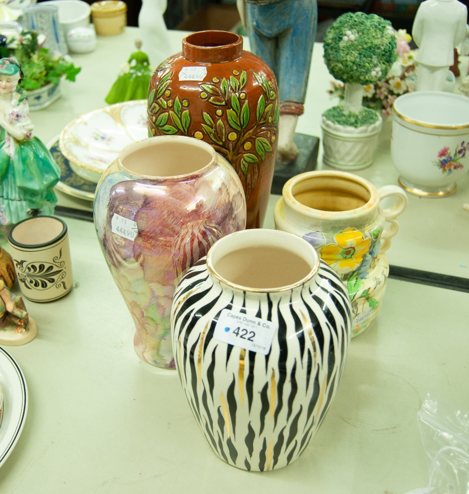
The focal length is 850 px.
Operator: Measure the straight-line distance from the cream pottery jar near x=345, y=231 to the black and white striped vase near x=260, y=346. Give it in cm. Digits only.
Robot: 19.7
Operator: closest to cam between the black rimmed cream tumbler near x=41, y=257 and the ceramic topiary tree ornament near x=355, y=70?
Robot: black rimmed cream tumbler
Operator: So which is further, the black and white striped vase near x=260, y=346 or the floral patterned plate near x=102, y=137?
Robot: floral patterned plate
